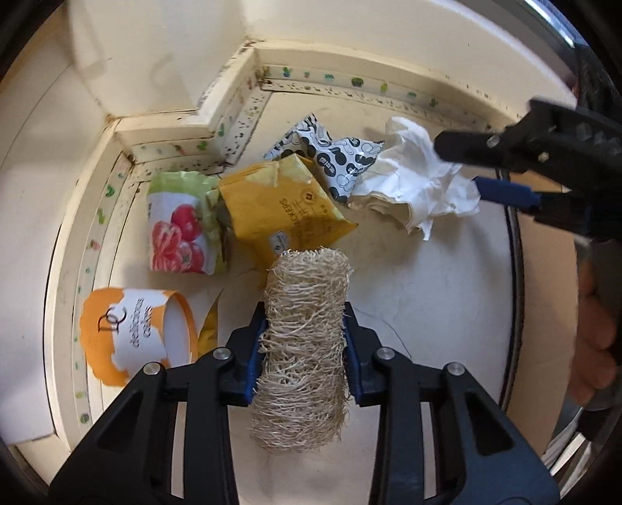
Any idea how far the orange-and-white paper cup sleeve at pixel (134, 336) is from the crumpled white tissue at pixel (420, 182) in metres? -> It's about 0.186 m.
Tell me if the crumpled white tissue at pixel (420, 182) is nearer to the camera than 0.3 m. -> Yes
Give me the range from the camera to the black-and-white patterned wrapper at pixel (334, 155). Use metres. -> The depth is 0.145 m.
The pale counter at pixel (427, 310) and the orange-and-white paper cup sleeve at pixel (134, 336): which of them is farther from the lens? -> The pale counter is deeper.
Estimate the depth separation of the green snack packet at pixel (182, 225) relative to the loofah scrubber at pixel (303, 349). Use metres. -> That's about 0.049 m.
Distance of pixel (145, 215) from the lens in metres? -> Its depth is about 0.159 m.
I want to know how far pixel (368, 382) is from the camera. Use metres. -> Close to 0.065 m.
